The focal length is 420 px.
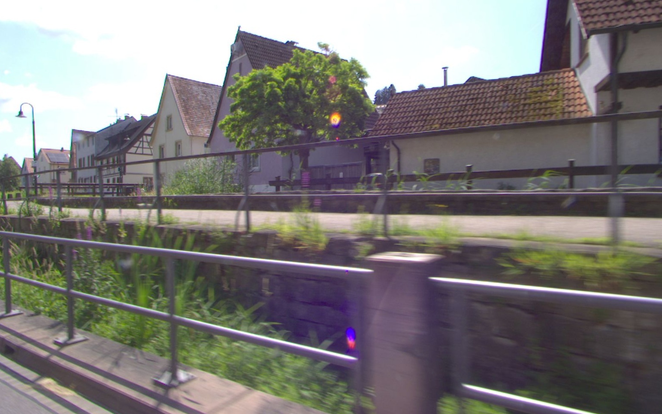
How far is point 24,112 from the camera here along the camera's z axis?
907 inches

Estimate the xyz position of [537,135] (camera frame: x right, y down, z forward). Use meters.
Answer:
(6.06, -2.02, 12.25)

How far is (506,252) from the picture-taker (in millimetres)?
3295

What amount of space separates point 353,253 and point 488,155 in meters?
10.1

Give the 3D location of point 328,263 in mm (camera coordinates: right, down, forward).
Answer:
(-26, 564, 4366)

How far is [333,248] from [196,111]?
39575mm

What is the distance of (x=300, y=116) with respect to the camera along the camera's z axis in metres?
14.6

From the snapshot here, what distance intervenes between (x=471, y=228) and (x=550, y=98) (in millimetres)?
9812

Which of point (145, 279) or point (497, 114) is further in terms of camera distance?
point (497, 114)

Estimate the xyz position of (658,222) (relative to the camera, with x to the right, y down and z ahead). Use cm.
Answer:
(375, 16, 476)

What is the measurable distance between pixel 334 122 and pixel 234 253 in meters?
10.4

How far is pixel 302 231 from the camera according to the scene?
14.7 ft

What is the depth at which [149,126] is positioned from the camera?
5414 cm

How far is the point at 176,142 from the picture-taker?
40809 mm

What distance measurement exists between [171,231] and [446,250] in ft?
13.3

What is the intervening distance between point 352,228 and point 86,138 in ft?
237

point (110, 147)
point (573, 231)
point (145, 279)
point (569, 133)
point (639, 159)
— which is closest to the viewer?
point (573, 231)

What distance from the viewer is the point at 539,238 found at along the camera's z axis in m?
3.54

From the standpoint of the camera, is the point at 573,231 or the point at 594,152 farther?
the point at 594,152

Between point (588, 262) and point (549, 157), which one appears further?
point (549, 157)

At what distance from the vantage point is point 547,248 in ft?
10.3

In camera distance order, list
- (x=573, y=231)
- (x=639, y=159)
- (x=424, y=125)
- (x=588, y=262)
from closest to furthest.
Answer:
(x=588, y=262) < (x=573, y=231) < (x=639, y=159) < (x=424, y=125)

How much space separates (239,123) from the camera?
16591mm
